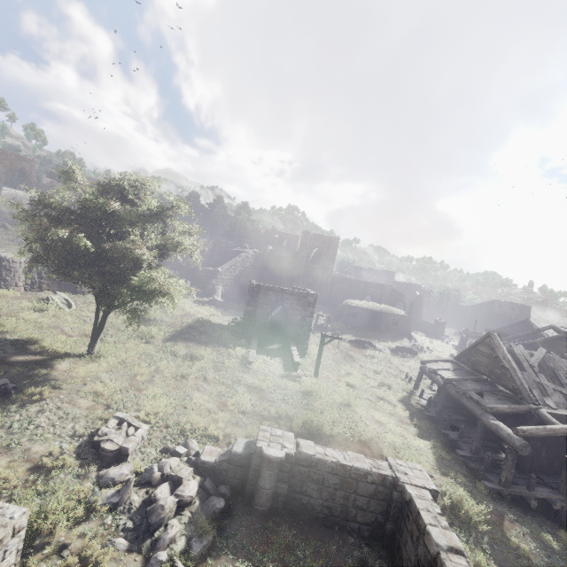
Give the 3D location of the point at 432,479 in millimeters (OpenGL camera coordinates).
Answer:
(6570, -8636, -12477)

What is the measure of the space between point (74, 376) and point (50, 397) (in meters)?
1.84

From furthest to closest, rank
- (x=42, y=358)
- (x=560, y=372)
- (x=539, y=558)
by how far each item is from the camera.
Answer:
1. (x=560, y=372)
2. (x=42, y=358)
3. (x=539, y=558)

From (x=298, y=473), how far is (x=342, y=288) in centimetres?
3778

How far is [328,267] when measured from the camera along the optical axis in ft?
148

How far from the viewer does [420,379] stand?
78.1 ft

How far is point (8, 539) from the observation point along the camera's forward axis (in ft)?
17.6

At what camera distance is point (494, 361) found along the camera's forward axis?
18484mm

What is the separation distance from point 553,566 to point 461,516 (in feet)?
9.21

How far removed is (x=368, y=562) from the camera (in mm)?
8492

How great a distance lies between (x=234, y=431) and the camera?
498 inches

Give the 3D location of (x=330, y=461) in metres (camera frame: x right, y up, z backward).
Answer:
(1.54, -5.90, -9.41)

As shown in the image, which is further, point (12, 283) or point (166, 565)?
point (12, 283)

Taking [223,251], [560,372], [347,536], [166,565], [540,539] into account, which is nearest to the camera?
[166,565]

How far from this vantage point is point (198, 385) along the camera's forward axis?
15500 millimetres

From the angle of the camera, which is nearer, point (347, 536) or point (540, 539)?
point (347, 536)

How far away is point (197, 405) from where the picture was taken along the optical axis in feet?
45.1

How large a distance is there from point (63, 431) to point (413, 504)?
460 inches

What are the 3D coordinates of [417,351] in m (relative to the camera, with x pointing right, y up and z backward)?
(15.83, -7.99, -33.44)

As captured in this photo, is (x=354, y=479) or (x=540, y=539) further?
(x=540, y=539)

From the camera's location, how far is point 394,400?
20.9 metres

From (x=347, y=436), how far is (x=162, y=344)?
12700 millimetres

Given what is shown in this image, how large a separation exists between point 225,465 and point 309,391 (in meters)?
8.35
